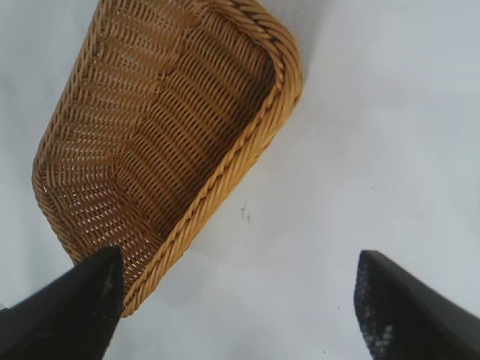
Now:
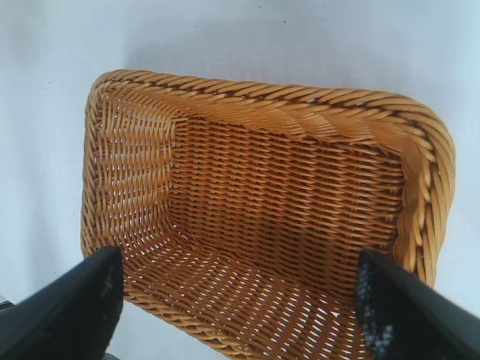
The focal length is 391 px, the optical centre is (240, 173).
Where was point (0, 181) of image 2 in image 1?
[0, 188]
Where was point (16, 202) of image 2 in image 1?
[16, 209]
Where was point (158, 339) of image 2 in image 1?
[158, 347]
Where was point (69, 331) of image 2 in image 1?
on the gripper
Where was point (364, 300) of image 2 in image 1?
on the gripper
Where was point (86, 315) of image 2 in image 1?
on the gripper
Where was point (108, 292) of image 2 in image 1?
on the gripper
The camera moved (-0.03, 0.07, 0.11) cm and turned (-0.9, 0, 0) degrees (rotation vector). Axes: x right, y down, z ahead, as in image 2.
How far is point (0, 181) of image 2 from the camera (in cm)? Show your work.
Match in image 1: (0, 188)
Lens distortion: small
Corrected for the turn = (0, 188) rotated by (0.9, 0, 0) degrees = (0, 182)
Disparity in y = 182 - 181 = 1 px, too small to triangulate
Estimated depth ≈ 55.1 cm
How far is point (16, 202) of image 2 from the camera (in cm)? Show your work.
Match in image 1: (16, 209)
Lens distortion: small
Corrected for the turn = (16, 209) rotated by (0.9, 0, 0) degrees = (16, 203)
Disparity in y = 203 - 202 = 1 px, too small to triangulate
Estimated depth ≈ 53.4 cm
